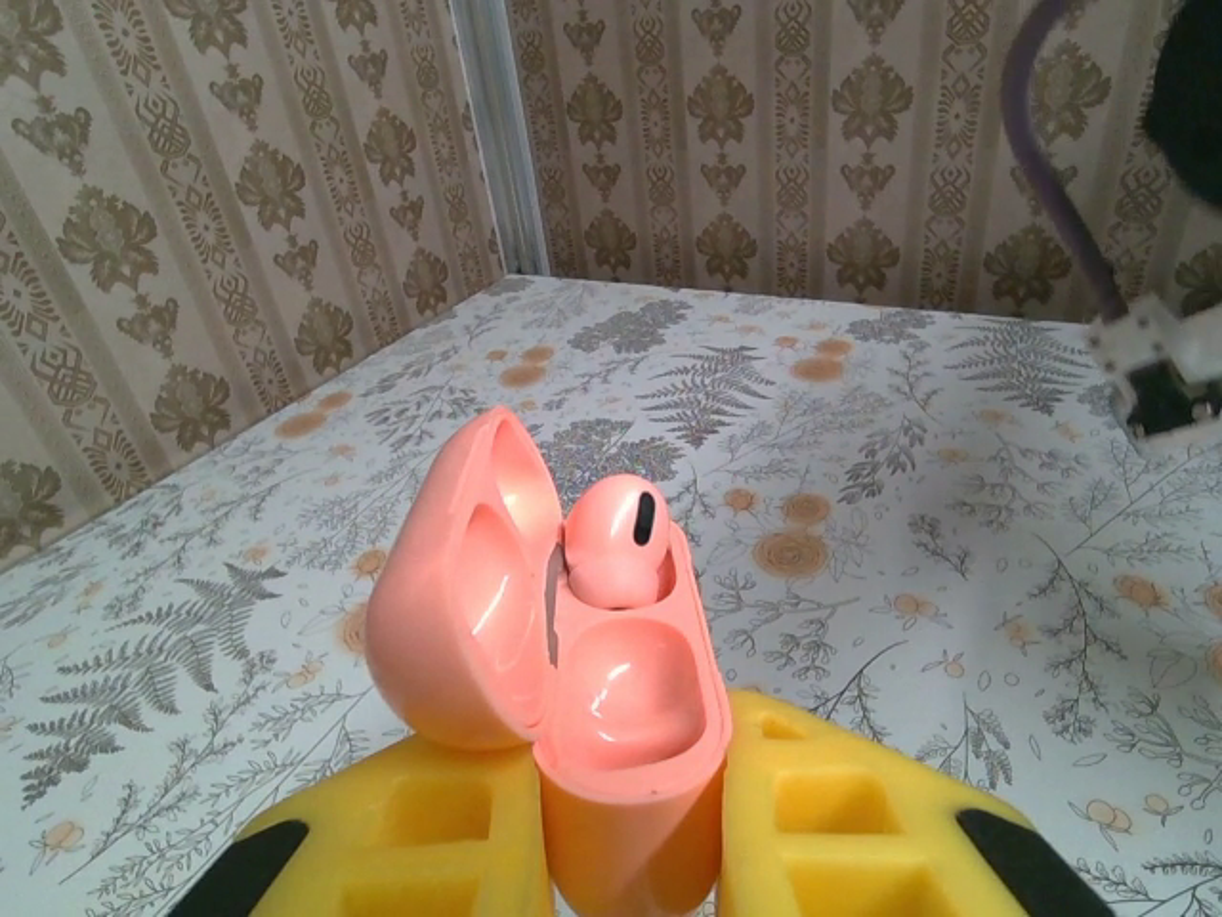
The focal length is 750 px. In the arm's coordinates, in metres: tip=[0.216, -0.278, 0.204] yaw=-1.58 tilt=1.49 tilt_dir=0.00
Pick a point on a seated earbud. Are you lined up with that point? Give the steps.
Seated earbud: pixel (613, 541)
Spot straight below the gripper: (631, 732)
Gap right in the picture ≈ 0.000 m
Gap up in the picture ≈ 0.017 m
Picture right, in the arm's axes = (cos(yaw), sin(yaw)) = (cos(-1.58), sin(-1.58)) = (-0.009, -1.000)
Picture up, in the arm's axes = (-sin(yaw), cos(yaw)) = (1.000, -0.009)
Move = gap right × picture right + gap up × picture up = 0.000 × (-0.009, -1.000) + 0.017 × (1.000, -0.009) = (0.017, 0.000) m
Target = tip + move = (0.216, -0.278) + (0.017, 0.000) = (0.233, -0.278) m
Distance to move = √(0.017² + 0.000²) = 0.017 m
Lined up (within 0.02 m)? 0.017 < 0.02, so yes
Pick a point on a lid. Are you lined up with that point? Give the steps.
Lid: pixel (457, 595)
Spot straight below the gripper: (631, 732)
Gap right in the picture ≈ -0.013 m
Gap up in the picture ≈ -0.011 m, after correcting for the viewing angle (in raw pixels, the point is above the landing spot)
Picture right, in the arm's axes = (cos(yaw), sin(yaw)) = (cos(-1.58), sin(-1.58)) = (-0.009, -1.000)
Picture up, in the arm's axes = (-sin(yaw), cos(yaw)) = (1.000, -0.009)
Move = gap right × picture right + gap up × picture up = -0.013 × (-0.009, -1.000) + (-0.011) × (1.000, -0.009) = (-0.011, 0.013) m
Target = tip + move = (0.216, -0.278) + (-0.011, 0.013) = (0.205, -0.265) m
Distance to move = √((-0.011)² + 0.013²) = 0.017 m
Lined up (within 0.02 m)? 0.017 < 0.02, so yes
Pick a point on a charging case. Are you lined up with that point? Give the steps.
Charging case: pixel (631, 765)
Spot straight below the gripper: (631, 732)
Gap right in the picture ≈ 0.000 m
Gap up in the picture ≈ -0.012 m
Picture right, in the arm's axes = (cos(yaw), sin(yaw)) = (cos(-1.58), sin(-1.58)) = (-0.009, -1.000)
Picture up, in the arm's axes = (-sin(yaw), cos(yaw)) = (1.000, -0.009)
Move = gap right × picture right + gap up × picture up = 0.000 × (-0.009, -1.000) + (-0.012) × (1.000, -0.009) = (-0.012, 0.000) m
Target = tip + move = (0.216, -0.278) + (-0.012, 0.000) = (0.204, -0.278) m
Distance to move = √((-0.012)² + 0.000²) = 0.012 m
Lined up (within 0.02 m)? 0.012 < 0.02, so yes
